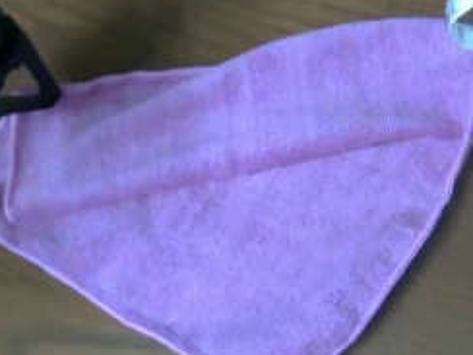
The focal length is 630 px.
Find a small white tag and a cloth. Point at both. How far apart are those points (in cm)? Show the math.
Small white tag: pixel (460, 4), depth ≈ 36.7 cm
Cloth: pixel (221, 193), depth ≈ 38.6 cm
Difference in the image plane ≈ 17.7 cm
Depth difference = 38.6 - 36.7 = 1.9 cm
Distance = sqrt(difference in the image plane^2 + depth difference^2) = sqrt(17.7^2 + 1.9^2) = 17.8 cm
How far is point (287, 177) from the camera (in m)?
0.378
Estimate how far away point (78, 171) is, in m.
0.420
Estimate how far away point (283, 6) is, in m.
0.423
